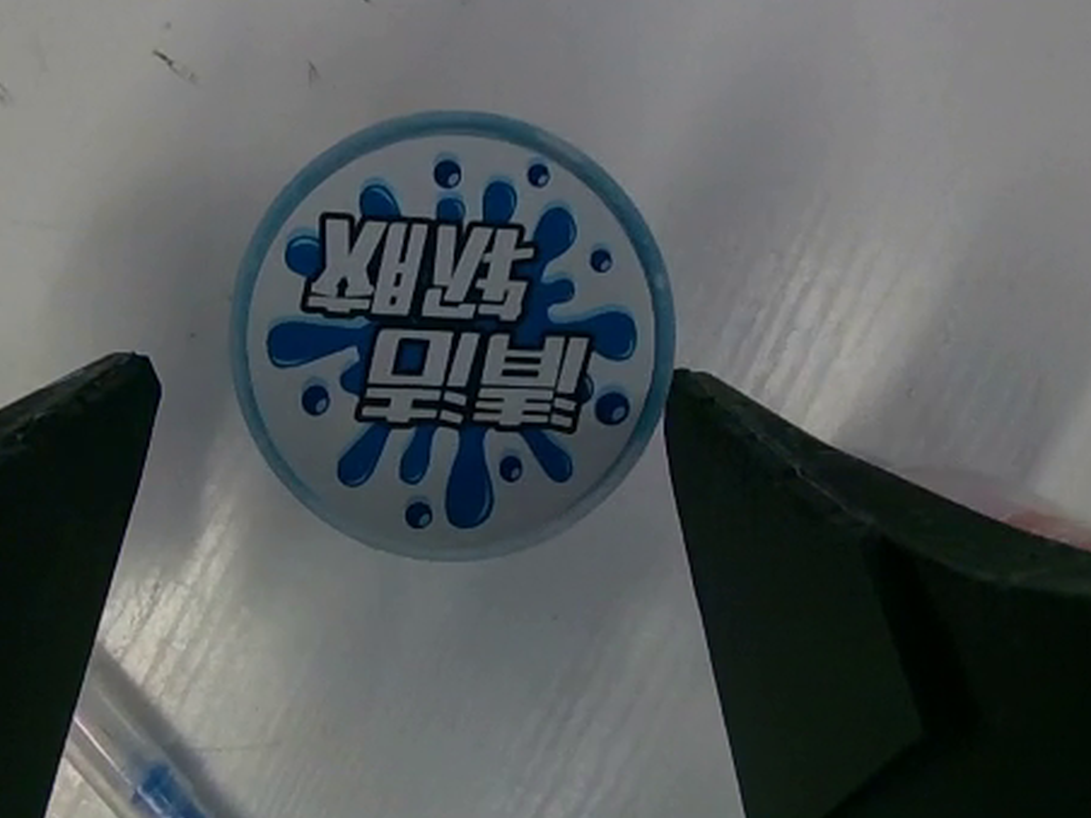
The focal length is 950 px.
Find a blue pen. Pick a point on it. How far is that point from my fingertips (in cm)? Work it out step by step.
Where the fingertips would meet: pixel (403, 387), depth ≈ 14.9 cm
Blue pen: pixel (112, 749), depth ≈ 19.0 cm
Forward = object depth − fingertip depth = 19.0 − 14.9 = 4.1 cm
Right of the fingertips ≈ -6.1 cm
Down from the fingertips ≈ 7.8 cm
Distance = √(forward² + right² + down²) = √(4.1² + (-6.1)² + 7.8²) = 10.7 cm
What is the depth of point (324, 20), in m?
0.203
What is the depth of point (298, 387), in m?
0.130
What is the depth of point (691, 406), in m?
0.134
